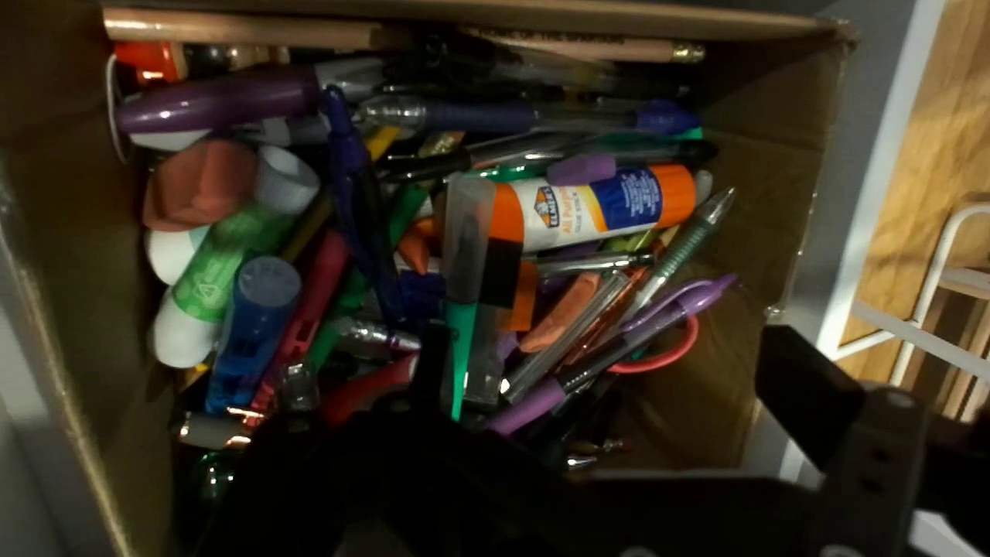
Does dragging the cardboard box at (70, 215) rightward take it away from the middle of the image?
no
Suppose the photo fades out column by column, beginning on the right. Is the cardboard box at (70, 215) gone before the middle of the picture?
no
